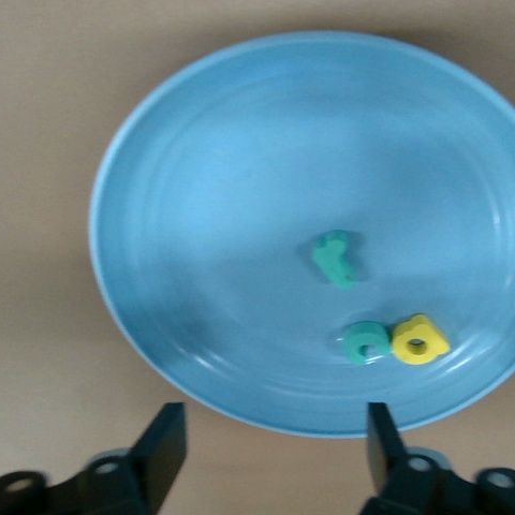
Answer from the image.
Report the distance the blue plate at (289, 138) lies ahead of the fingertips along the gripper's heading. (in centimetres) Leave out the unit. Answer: 1
